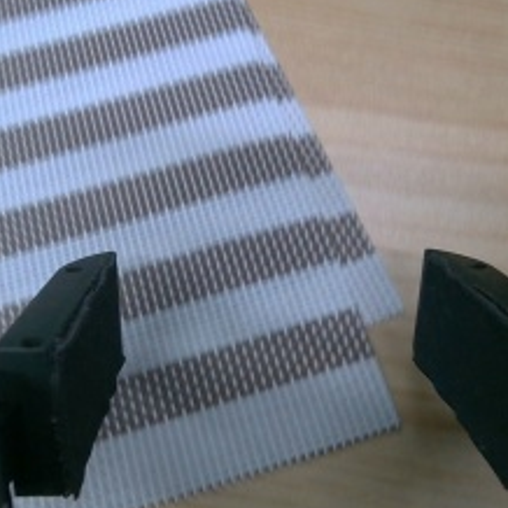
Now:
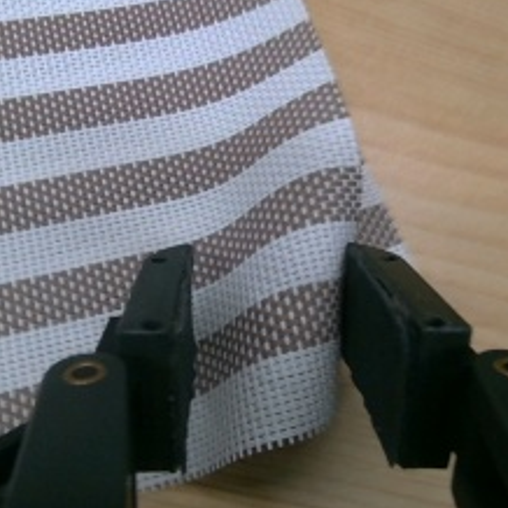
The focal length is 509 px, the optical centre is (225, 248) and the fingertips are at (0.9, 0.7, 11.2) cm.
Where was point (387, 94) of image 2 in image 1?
[367, 88]
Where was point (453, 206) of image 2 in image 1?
[448, 201]
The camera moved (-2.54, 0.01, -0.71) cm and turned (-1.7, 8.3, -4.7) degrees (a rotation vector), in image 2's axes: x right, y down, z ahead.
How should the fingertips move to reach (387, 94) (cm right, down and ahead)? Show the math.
In image 1: (367, 88)
Lens distortion: small
With the camera's turn undone = (367, 88) rotated by (1.7, -8.3, 4.7) degrees = (304, 85)
Parallax in x = 304 - 387 = -83 px
Pixels from centre = 304 - 225 = 79 px
Depth = (focal length * move right - pixels from centre * move ahead) / parallax = (509 * (-2.54) - 79 * (-0.71)) / (-83) = (-1292.86 - (-56.09)) / (-83) = -1236.77 / (-83) = 14.9 cm
Right of the camera = (x - centre x) * depth / focal length = (387 - 225) * 14.9 / 509 = 4.7 cm
Down from the camera = (y - centre y) * depth / focal length = (94 - 248) * 14.9 / 509 = -4.5 cm
Offset = (right, down, depth) - fingertips = (4.7, -4.5, 14.9) - (0.9, 0.7, 11.2) = (3.8, -5.2, 3.7) cm
Would closing now pinch that exact spot? no
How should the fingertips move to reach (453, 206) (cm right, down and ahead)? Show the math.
In image 1: (448, 201)
Lens distortion: small
With the camera's turn undone = (448, 201) rotated by (1.7, -8.3, 4.7) degrees = (369, 203)
Parallax in x = 369 - 453 = -84 px
Pixels from centre = 369 - 225 = 144 px
Depth = (focal length * move right - pixels from centre * move ahead) / parallax = (509 * (-2.54) - 144 * (-0.71)) / (-84) = (-1292.86 - (-102.24)) / (-84) = -1190.62 / (-84) = 14.2 cm
Right of the camera = (x - centre x) * depth / focal length = (453 - 225) * 14.2 / 509 = 6.4 cm
Down from the camera = (y - centre y) * depth / focal length = (206 - 248) * 14.2 / 509 = -1.2 cm
Offset = (right, down, depth) - fingertips = (6.4, -1.2, 14.2) - (0.9, 0.7, 11.2) = (5.5, -1.9, 3.0) cm
Would closing now pinch that exact spot? no
